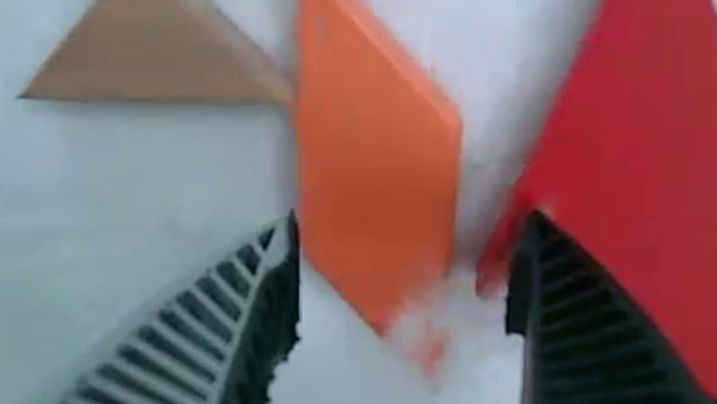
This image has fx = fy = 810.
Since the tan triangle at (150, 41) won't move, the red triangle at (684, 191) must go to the left in the image to meet it.
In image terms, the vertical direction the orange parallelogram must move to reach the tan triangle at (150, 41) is up.
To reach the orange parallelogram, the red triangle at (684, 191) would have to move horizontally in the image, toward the left.
